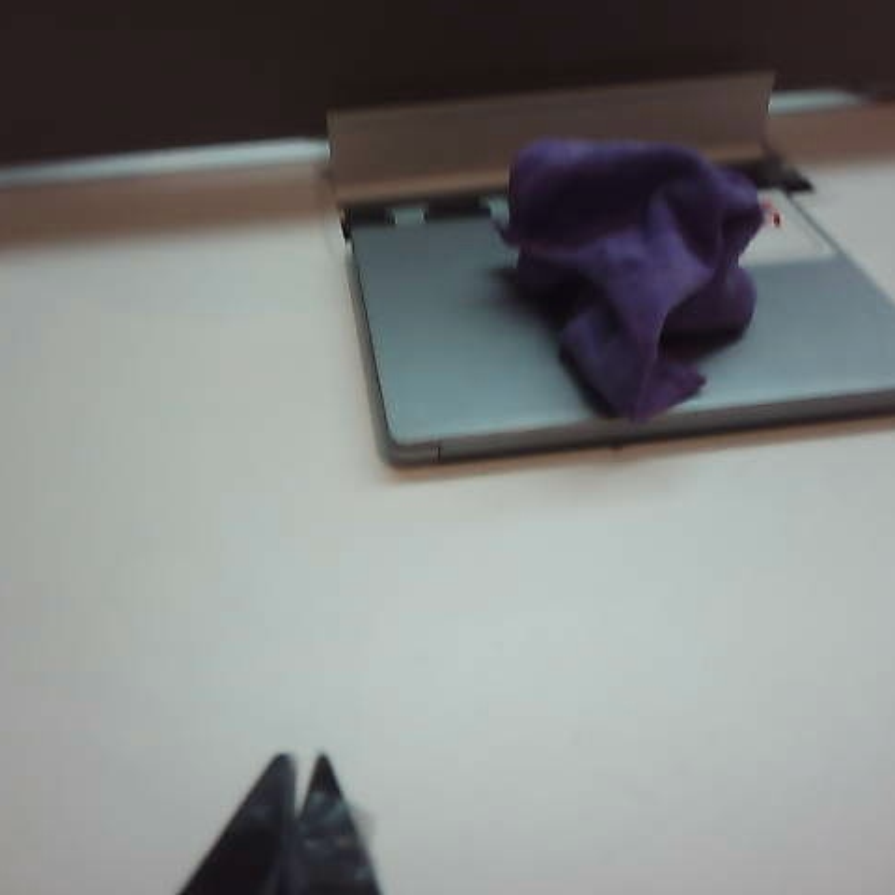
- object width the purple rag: 0.137 m
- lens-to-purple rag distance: 0.478 m
